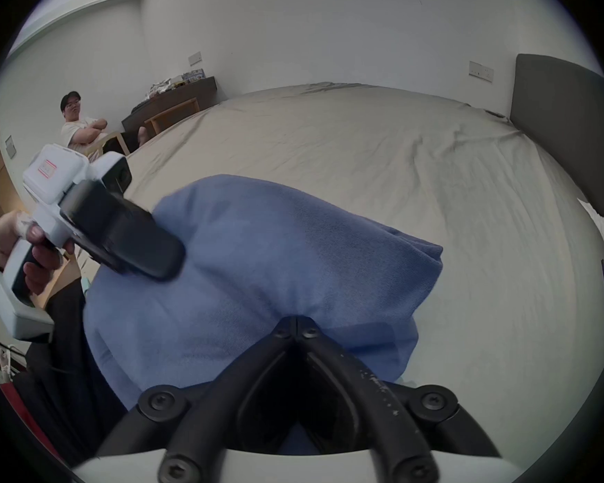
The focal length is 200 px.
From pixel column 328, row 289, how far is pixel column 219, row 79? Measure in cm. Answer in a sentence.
Measured in 3D, the distance from pixel column 328, row 289 to pixel column 219, row 79 is 194 centimeters.

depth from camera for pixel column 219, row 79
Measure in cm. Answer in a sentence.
The range from the camera to pixel column 219, row 79 is 121 centimeters.

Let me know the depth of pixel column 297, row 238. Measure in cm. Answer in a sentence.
Seen from the camera, pixel column 297, row 238 lies at a depth of 11 centimeters.

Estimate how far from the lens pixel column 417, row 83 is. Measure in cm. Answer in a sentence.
The estimated depth of pixel column 417, row 83 from the camera is 79 centimeters.

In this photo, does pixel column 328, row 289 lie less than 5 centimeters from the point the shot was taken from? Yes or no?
No.

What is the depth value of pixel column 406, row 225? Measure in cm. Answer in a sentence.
In this image, the depth of pixel column 406, row 225 is roughly 17 centimeters.

